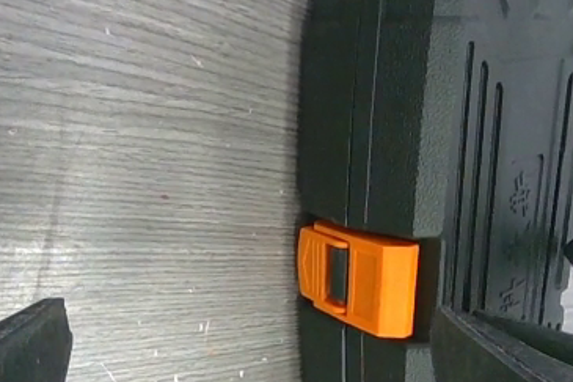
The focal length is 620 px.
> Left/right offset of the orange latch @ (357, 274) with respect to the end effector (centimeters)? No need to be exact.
Right 4 cm.
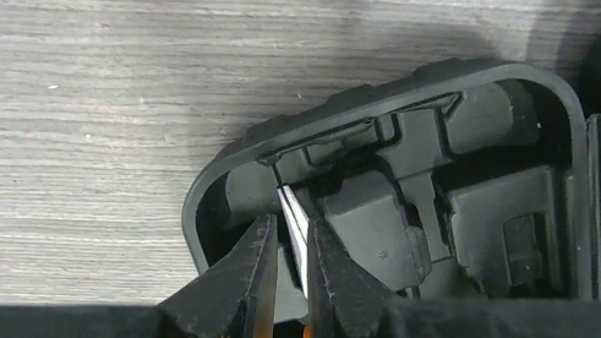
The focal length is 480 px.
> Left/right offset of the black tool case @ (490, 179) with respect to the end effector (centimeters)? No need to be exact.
Right 7 cm.
